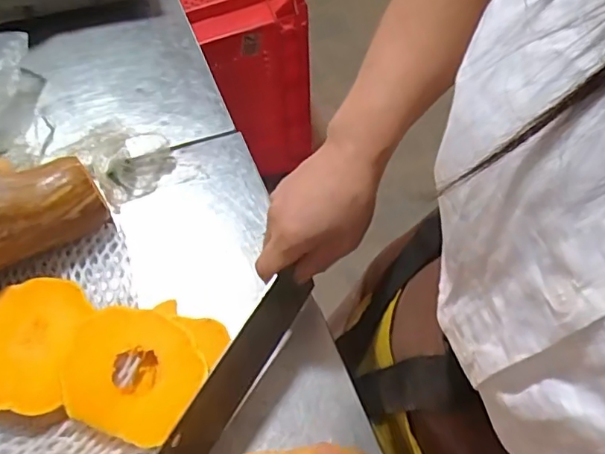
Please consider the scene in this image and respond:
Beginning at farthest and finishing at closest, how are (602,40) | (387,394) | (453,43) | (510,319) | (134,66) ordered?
(134,66)
(387,394)
(453,43)
(510,319)
(602,40)

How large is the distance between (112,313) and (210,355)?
92 millimetres

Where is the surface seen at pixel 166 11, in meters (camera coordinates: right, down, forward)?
(-0.190, -0.301, 0.718)

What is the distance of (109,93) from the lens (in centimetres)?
62.4

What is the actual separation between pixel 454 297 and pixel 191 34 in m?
0.565

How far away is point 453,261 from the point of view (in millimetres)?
266

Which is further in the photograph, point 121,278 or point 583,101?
point 121,278

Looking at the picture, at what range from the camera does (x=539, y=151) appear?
19.6 cm

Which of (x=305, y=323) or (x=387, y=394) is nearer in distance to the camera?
(x=387, y=394)

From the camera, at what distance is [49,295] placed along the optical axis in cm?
45.1

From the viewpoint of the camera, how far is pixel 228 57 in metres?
1.166

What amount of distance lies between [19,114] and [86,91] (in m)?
0.083

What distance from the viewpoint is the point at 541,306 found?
0.210 m

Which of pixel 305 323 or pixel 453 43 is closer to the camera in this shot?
pixel 453 43

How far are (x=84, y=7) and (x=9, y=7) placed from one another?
0.314 ft

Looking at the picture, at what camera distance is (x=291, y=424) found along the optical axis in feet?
1.490

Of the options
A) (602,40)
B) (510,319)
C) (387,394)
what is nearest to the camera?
(602,40)

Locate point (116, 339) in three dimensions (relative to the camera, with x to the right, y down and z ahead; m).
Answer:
(-0.155, 0.093, 0.444)

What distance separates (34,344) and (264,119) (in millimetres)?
1007

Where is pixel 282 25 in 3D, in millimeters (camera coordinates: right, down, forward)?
(-45, -434, 1134)

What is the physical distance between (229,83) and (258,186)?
0.734 meters

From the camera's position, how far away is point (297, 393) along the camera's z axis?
1.532 ft

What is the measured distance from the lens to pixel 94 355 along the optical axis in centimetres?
43.2
